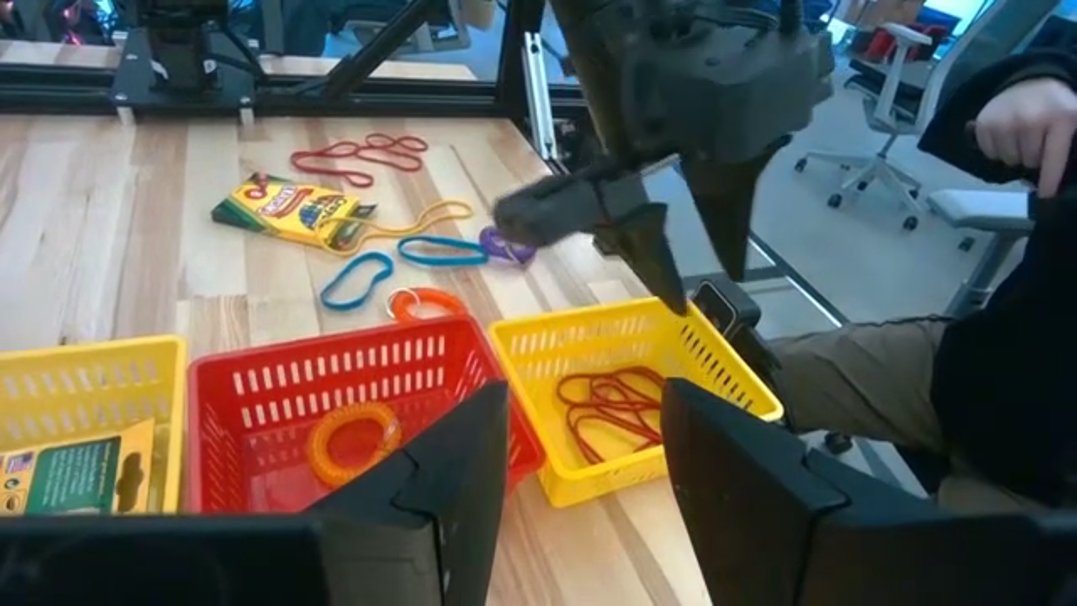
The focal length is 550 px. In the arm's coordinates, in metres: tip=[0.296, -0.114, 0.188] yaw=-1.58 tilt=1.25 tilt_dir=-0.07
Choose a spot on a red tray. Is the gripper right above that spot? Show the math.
Red tray: at (413, 367)
Where the gripper would land: below the image
Offset right in the image ≈ -0.064 m
Offset up in the image ≈ 0.167 m
Image right, in the arm's axes = (cos(yaw), sin(yaw)) = (cos(-1.58), sin(-1.58)) = (-0.009, -1.000)
Image up, in the arm's axes = (-sin(yaw), cos(yaw)) = (1.000, -0.009)
Move = offset right · image right + offset up · image up = -0.064 · (-0.009, -1.000) + 0.167 · (1.000, -0.009) = (0.168, 0.062) m
New position = tip + move = (0.296, -0.114) + (0.168, 0.062) = (0.464, -0.052) m
Distance to move = √(0.168² + 0.062²) = 0.179 m
Lined up (within 0.02 m)? 0.179 ≥ 0.02, so no
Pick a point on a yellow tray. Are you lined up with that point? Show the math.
Yellow tray: at (603, 337)
Where the gripper would land: below the image
Offset right in the image ≈ 0.059 m
Offset up in the image ≈ 0.211 m
Image right, in the arm's axes = (cos(yaw), sin(yaw)) = (cos(-1.58), sin(-1.58)) = (-0.009, -1.000)
Image up, in the arm's axes = (-sin(yaw), cos(yaw)) = (1.000, -0.009)
Move = offset right · image right + offset up · image up = 0.059 · (-0.009, -1.000) + 0.211 · (1.000, -0.009) = (0.210, -0.061) m
New position = tip + move = (0.296, -0.114) + (0.210, -0.061) = (0.506, -0.175) m
Distance to move = √(0.210² + (-0.061)²) = 0.219 m
Lined up (within 0.02 m)? 0.219 ≥ 0.02, so no
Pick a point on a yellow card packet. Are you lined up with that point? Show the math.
Yellow card packet: at (69, 477)
Where the gripper would land: below the image
Offset right in the image ≈ -0.211 m
Offset up in the image ≈ 0.079 m
Image right, in the arm's axes = (cos(yaw), sin(yaw)) = (cos(-1.58), sin(-1.58)) = (-0.009, -1.000)
Image up, in the arm's axes = (-sin(yaw), cos(yaw)) = (1.000, -0.009)
Move = offset right · image right + offset up · image up = -0.211 · (-0.009, -1.000) + 0.079 · (1.000, -0.009) = (0.081, 0.210) m
New position = tip + move = (0.296, -0.114) + (0.081, 0.210) = (0.377, 0.096) m
Distance to move = √(0.081² + 0.210²) = 0.225 m
Lined up (within 0.02 m)? 0.225 ≥ 0.02, so no
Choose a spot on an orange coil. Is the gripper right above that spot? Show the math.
Orange coil: at (327, 428)
Where the gripper would land: below the image
Offset right in the image ≈ -0.105 m
Offset up in the image ≈ 0.128 m
Image right, in the arm's axes = (cos(yaw), sin(yaw)) = (cos(-1.58), sin(-1.58)) = (-0.009, -1.000)
Image up, in the arm's axes = (-sin(yaw), cos(yaw)) = (1.000, -0.009)
Move = offset right · image right + offset up · image up = -0.105 · (-0.009, -1.000) + 0.128 · (1.000, -0.009) = (0.129, 0.104) m
New position = tip + move = (0.296, -0.114) + (0.129, 0.104) = (0.425, -0.010) m
Distance to move = √(0.129² + 0.104²) = 0.166 m
Lined up (within 0.02 m)? 0.166 ≥ 0.02, so no
